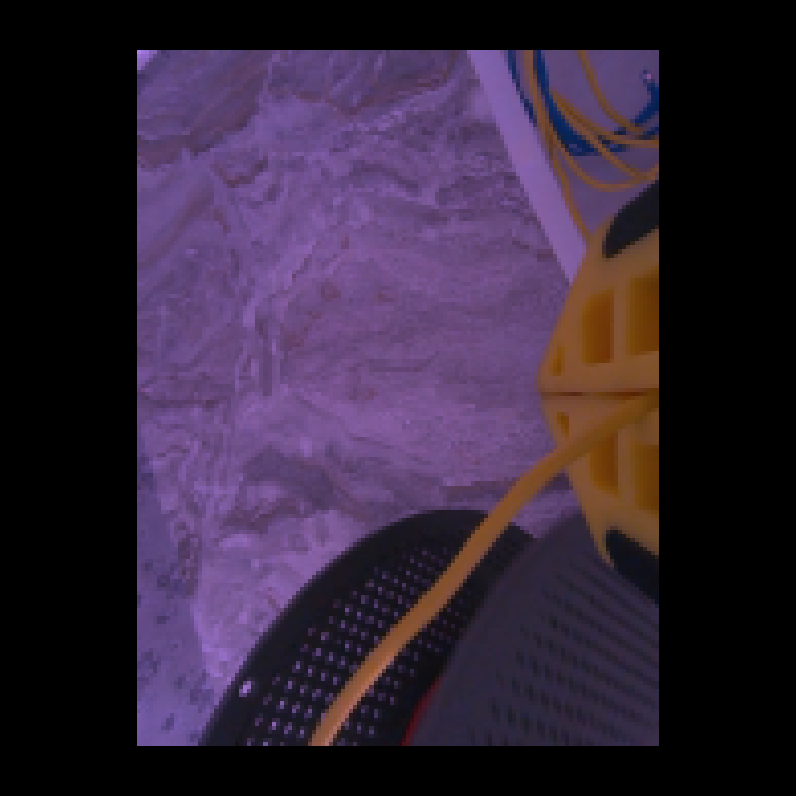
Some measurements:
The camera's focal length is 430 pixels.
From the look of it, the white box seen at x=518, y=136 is 15.3 centimetres from the camera.
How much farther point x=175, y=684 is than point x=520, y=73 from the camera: 23.1 centimetres.
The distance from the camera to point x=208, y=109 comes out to 31.7 centimetres.
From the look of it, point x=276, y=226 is 30.0 centimetres from the camera.
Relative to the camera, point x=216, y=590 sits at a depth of 36.4 centimetres.
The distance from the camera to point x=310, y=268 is 29.1 centimetres.
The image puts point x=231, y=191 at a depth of 31.5 centimetres.
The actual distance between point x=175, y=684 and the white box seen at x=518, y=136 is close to 52.3 centimetres.
